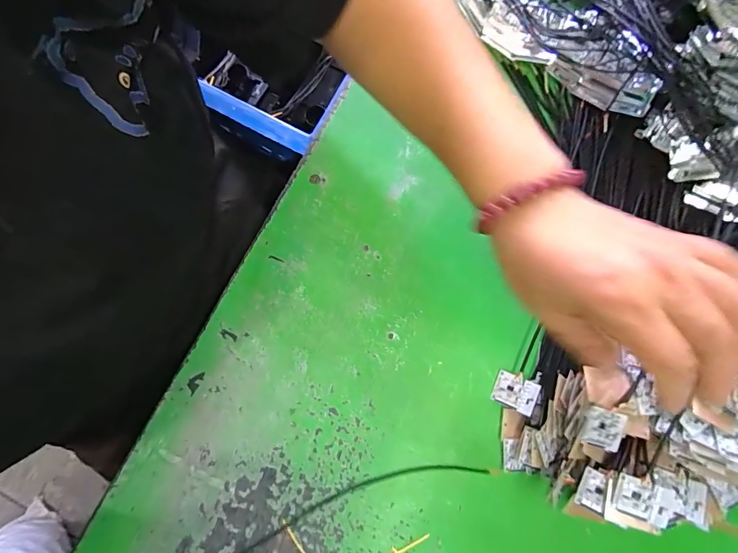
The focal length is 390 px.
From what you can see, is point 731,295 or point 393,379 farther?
point 393,379

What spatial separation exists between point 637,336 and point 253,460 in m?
0.275

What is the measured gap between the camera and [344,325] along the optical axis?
328mm

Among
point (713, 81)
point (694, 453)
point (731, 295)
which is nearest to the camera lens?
point (731, 295)

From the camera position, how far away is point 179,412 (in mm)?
314

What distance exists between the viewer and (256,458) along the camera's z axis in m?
0.307

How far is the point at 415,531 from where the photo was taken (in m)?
0.301

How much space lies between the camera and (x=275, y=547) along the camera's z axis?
29.7 cm

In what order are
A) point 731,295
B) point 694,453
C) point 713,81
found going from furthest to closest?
point 713,81, point 694,453, point 731,295

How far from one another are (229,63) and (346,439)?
527 mm

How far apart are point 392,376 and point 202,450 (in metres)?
0.161

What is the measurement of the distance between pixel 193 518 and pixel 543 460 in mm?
268

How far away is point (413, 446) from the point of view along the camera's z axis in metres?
0.309

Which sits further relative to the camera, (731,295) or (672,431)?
(672,431)

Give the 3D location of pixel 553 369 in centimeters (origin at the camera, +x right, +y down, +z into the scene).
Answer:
(14.6, 7.3, 30.8)

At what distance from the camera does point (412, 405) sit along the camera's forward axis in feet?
1.036

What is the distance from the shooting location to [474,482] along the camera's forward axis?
12.09 inches

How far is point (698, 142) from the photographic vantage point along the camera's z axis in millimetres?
295

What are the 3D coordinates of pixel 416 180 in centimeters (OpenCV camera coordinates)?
(4.3, -8.6, 34.8)

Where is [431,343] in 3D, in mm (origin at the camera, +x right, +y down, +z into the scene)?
(52, 56, 325)

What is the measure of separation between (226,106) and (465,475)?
0.399 metres
